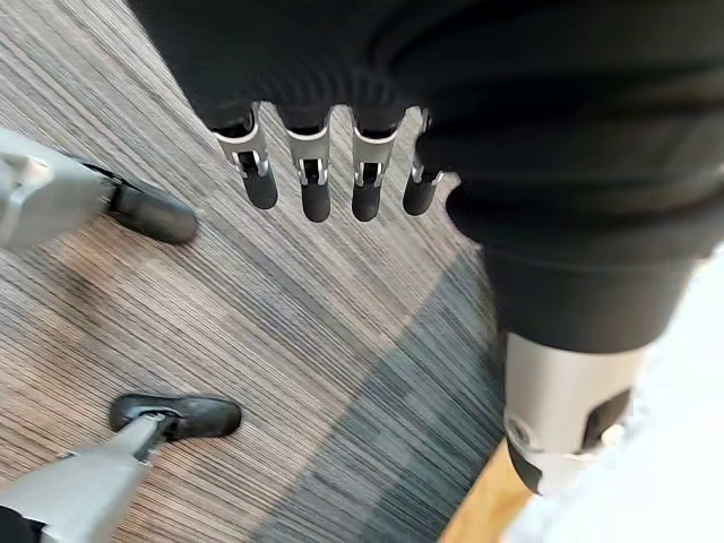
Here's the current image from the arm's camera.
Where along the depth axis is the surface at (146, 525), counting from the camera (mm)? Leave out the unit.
556
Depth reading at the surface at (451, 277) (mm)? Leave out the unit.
738
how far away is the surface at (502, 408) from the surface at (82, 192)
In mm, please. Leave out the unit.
855
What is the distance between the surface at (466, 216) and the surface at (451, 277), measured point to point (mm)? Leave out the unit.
687
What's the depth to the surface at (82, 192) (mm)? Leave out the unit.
351
